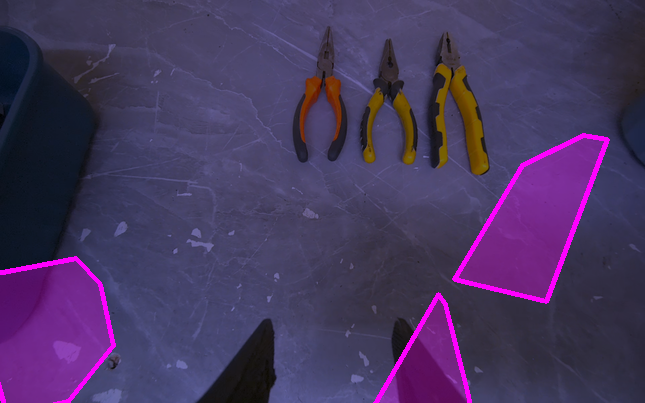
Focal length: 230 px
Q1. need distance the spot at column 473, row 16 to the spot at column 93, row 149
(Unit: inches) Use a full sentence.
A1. The Euclidean distance from the spot at column 473, row 16 to the spot at column 93, row 149 measures 18.8 inches.

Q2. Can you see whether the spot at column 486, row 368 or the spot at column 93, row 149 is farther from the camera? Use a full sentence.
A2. Of the spot at column 486, row 368 and the spot at column 93, row 149, the one sitting further away is the spot at column 93, row 149.

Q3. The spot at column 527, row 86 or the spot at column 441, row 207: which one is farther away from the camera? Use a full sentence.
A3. Ranking the spot at column 527, row 86 and the spot at column 441, row 207 by depth, the farther comes out as the spot at column 527, row 86.

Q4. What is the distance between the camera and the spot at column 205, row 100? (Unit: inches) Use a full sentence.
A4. The estimated depth of the spot at column 205, row 100 from the camera is 9.8 inches.

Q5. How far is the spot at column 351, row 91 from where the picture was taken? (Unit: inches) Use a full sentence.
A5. In camera coordinates, the spot at column 351, row 91 has a depth of 10.4 inches.

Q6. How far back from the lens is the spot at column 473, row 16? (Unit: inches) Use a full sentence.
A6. The spot at column 473, row 16 lies at roughly 12.2 inches from the camera.

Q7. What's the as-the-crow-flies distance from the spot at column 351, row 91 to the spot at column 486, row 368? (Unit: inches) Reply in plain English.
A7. Straight-line distance, the spot at column 351, row 91 to the spot at column 486, row 368: 10.9 inches.

